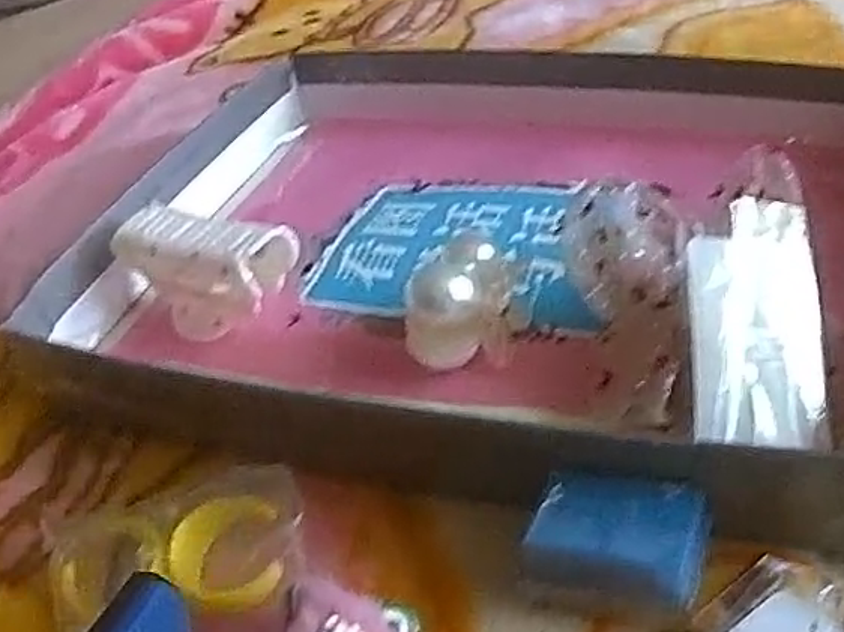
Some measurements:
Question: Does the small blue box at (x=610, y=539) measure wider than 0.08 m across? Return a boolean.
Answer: False

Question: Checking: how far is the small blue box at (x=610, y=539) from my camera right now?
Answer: Around 0.218 m

